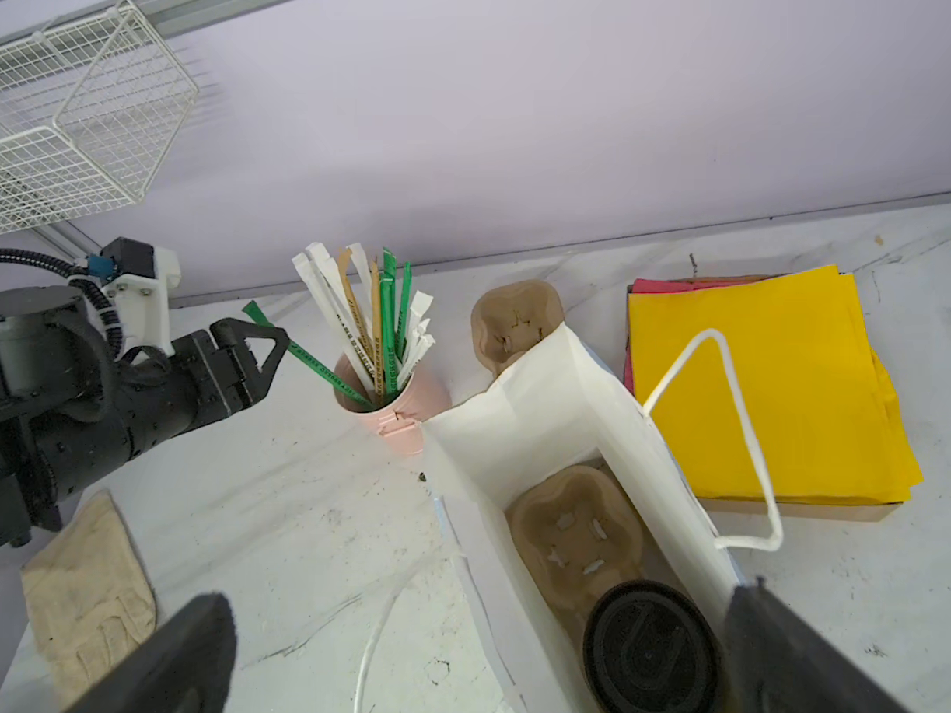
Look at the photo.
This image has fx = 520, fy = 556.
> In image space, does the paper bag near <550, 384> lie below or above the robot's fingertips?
The paper bag near <550, 384> appears above the robot's fingertips in the image.
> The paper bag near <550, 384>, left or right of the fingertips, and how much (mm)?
Lining my fingers up with the paper bag near <550, 384> takes a sideways move of 57 millimeters right.
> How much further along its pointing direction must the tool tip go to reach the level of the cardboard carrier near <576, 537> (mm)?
Looking down the gripper's axis, the fingertips are behind the cardboard carrier near <576, 537> by 297 millimeters.
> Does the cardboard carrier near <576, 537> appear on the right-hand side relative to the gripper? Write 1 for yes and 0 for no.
1
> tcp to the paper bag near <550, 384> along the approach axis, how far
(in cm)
Only counting the approach direction, the paper bag near <550, 384> is forward of the fingertip plane by 24.2 centimeters.
